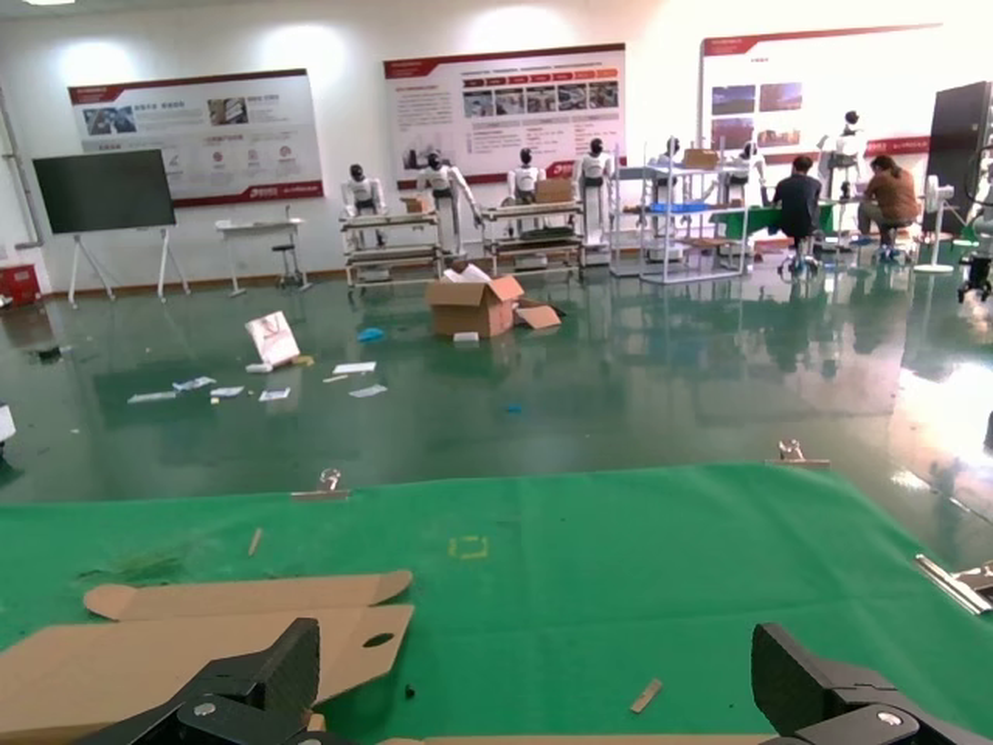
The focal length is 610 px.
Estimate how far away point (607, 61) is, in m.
6.160
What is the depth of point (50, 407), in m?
3.651
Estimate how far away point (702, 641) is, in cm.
47.8
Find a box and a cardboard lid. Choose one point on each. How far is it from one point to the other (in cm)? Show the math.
Box: at (463, 306), depth ≈ 441.3 cm
Cardboard lid: at (214, 598), depth ≈ 57.2 cm
Gap across the image ≈ 71.6 cm
Depth gap = 441.3 - 57.2 = 384.1 cm
Straight-line distance = √(gap across the image² + depth gap²) = √(71.6² + 384.1²) = 390.7 cm
